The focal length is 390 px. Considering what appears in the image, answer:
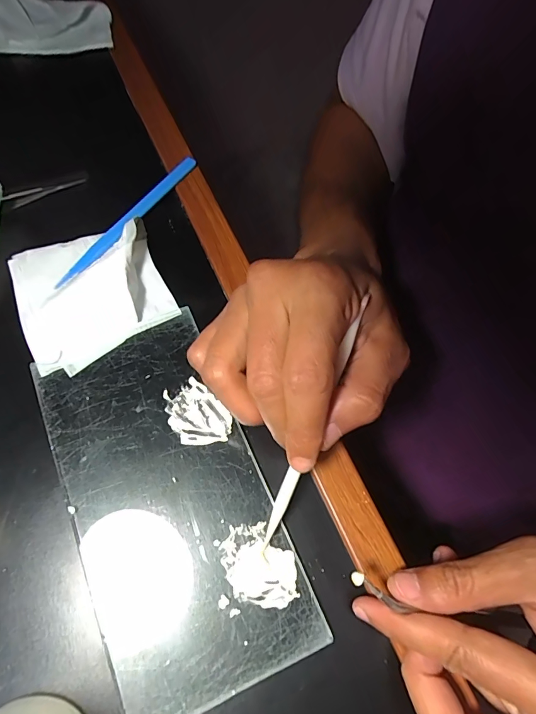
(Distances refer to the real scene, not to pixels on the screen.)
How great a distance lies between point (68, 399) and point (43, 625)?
0.115 meters

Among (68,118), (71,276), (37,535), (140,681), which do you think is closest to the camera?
(140,681)

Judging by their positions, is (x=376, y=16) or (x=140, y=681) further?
(x=376, y=16)

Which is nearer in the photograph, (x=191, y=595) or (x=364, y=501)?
(x=191, y=595)

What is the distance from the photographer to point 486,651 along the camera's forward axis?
150mm

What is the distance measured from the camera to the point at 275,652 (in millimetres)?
173

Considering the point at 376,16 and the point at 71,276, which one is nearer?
the point at 71,276

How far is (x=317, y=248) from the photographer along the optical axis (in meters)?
0.256

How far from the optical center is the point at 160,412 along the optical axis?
8.62 inches

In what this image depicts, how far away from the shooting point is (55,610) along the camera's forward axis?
17.4 cm

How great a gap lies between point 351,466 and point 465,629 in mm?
86

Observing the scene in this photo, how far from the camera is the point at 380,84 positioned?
0.310 metres

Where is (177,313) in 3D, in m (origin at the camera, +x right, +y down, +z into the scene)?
(-0.059, -0.026, 0.251)

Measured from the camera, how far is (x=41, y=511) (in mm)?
192

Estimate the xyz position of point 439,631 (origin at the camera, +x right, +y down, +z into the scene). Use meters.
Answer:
(0.072, 0.116, 0.160)

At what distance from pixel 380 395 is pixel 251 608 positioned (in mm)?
120

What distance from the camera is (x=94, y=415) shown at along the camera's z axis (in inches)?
8.43

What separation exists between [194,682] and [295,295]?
0.597 ft

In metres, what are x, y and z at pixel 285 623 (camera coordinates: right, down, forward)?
(0.008, 0.130, 0.179)

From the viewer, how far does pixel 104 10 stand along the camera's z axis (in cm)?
37.3

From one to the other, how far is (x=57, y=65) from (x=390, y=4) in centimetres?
29.6

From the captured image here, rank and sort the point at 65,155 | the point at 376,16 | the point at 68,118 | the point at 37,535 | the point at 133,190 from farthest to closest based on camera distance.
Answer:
the point at 133,190, the point at 65,155, the point at 68,118, the point at 376,16, the point at 37,535

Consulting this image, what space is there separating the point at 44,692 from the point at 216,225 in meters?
0.286
